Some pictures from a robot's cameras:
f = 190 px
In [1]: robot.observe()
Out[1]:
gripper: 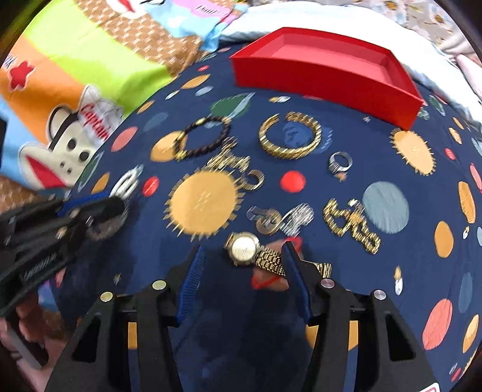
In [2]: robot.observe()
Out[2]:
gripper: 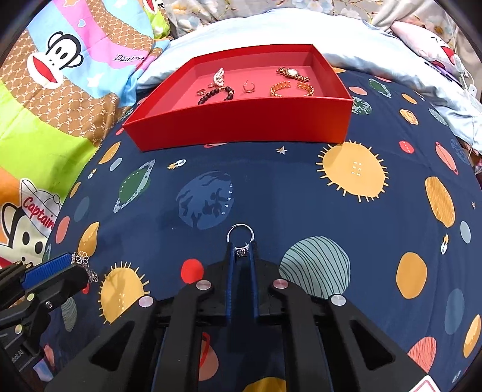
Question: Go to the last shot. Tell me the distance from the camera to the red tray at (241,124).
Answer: 160 millimeters

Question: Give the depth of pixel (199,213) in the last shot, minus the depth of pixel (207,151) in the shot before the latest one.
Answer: -31 millimeters

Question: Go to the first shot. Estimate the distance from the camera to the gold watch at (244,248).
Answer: 123 millimeters

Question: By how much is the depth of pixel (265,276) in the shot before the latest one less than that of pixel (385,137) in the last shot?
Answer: 30 millimeters

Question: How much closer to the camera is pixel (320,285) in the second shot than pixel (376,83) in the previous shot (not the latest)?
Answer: 23 millimeters

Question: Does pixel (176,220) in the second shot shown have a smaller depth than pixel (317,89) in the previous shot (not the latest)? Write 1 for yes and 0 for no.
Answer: 1

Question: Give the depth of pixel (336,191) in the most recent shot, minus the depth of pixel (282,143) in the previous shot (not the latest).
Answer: -34 millimeters

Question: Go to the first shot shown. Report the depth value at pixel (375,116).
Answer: 163 millimeters

